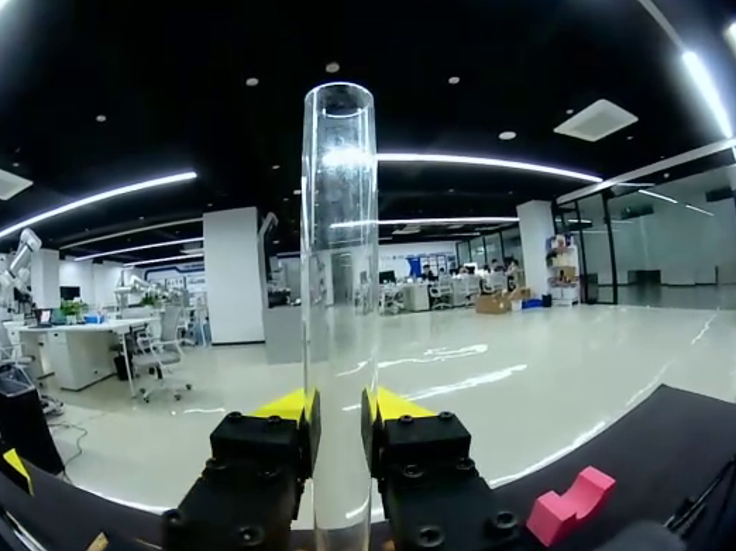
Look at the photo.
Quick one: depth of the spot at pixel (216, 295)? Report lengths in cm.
453.0cm
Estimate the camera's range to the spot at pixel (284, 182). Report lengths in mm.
4221mm
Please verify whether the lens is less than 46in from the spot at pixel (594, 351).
No
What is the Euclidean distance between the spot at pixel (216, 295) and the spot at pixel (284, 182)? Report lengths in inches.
85.7in
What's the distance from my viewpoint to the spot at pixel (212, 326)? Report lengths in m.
4.484m
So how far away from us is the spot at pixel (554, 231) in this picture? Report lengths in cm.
542.5cm
